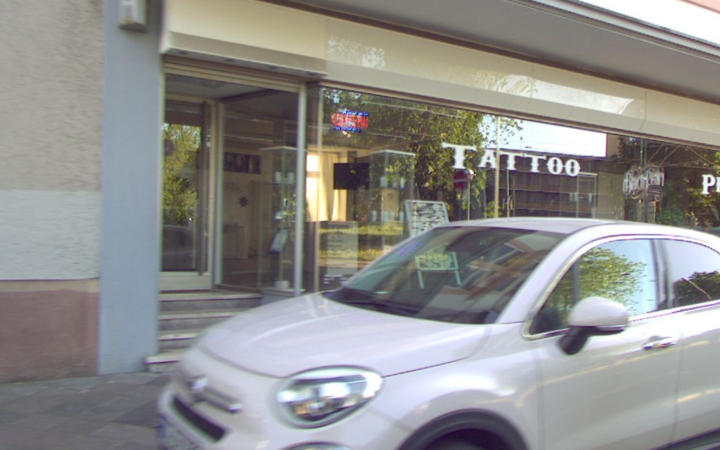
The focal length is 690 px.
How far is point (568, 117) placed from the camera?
939 cm

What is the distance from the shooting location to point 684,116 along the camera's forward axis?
415 inches

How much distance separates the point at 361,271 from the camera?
429 centimetres

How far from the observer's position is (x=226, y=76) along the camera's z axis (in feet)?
22.9

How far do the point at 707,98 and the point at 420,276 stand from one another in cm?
922

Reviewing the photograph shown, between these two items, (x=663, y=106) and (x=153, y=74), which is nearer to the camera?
(x=153, y=74)

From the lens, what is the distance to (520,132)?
52.6 feet

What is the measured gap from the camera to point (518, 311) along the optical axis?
184 inches

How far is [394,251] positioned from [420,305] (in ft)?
2.86

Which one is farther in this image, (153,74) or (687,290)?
(153,74)

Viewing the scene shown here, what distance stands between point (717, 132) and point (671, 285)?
8585mm

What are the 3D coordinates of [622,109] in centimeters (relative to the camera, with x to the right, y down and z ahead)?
(374, -157, 974)

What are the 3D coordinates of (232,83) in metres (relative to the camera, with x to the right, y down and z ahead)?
(-1.43, -1.53, 7.91)

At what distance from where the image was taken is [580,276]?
3284 mm

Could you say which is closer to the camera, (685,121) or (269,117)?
(685,121)

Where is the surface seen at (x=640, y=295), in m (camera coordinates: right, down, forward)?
(1.58, 0.38, 3.82)

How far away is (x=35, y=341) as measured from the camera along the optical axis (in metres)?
5.93

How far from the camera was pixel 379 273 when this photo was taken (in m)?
4.16

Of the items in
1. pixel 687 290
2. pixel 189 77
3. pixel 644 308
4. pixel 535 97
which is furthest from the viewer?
pixel 535 97

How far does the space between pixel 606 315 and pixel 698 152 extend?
13183 millimetres

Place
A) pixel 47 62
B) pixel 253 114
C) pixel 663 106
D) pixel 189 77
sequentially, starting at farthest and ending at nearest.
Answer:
pixel 253 114 > pixel 663 106 > pixel 189 77 > pixel 47 62

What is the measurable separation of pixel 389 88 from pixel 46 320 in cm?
420

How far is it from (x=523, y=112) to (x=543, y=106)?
0.33 metres
